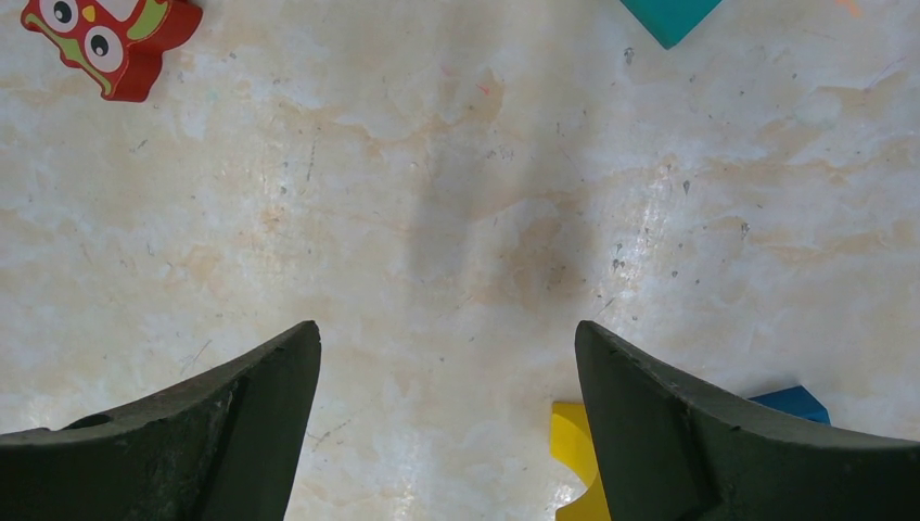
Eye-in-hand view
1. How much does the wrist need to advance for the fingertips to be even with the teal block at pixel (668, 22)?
3.6 in.
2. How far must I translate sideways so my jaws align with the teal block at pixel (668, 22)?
It comes to 3.1 in right.
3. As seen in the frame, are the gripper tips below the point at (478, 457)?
No.
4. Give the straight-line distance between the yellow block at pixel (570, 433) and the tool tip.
Approximately 3.9 in.
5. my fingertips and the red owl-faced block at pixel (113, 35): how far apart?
It's 7.2 in.
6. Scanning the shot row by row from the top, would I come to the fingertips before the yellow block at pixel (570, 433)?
Yes.
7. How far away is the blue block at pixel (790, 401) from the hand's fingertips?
About 6.2 in straight-line.
